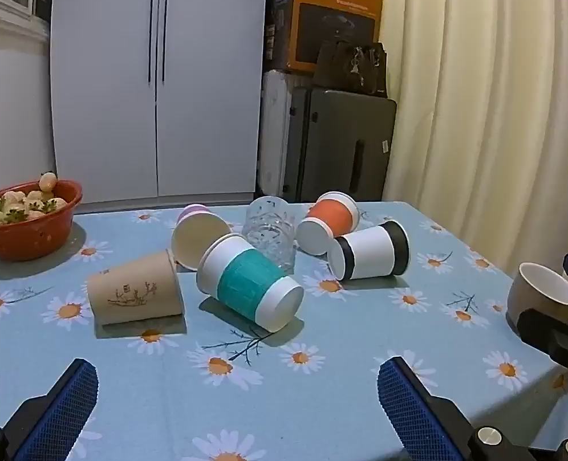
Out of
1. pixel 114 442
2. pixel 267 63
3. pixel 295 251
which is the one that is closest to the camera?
pixel 114 442

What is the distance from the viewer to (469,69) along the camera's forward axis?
0.998 metres

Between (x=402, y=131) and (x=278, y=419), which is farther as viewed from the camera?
(x=402, y=131)

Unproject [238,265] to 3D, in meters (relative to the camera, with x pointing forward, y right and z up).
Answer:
(0.336, -0.044, -0.033)

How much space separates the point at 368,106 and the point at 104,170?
1.226 m

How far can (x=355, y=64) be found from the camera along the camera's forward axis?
126.0 cm

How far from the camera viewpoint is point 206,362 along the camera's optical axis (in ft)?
0.955

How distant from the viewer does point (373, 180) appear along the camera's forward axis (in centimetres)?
144.3

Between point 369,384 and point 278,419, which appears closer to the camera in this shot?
point 278,419

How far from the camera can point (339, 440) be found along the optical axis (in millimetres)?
230

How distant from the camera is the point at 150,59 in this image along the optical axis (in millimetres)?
1391

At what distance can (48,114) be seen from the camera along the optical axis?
4.399 feet

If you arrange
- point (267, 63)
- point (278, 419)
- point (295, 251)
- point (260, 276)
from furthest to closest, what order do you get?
point (267, 63), point (295, 251), point (260, 276), point (278, 419)

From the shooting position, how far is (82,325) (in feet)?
0.997

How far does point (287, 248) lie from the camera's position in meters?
0.445

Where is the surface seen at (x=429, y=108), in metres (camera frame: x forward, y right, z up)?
(1.208, 0.561, 0.468)

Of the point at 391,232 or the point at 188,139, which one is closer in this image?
the point at 391,232

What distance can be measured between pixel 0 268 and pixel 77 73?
131.6 cm

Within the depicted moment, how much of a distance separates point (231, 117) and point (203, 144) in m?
0.189

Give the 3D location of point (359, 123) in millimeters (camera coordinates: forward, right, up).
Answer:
(1320, 301, 418)

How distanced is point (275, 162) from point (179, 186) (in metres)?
0.491

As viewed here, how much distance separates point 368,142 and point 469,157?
0.425 m

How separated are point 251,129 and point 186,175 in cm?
39.8
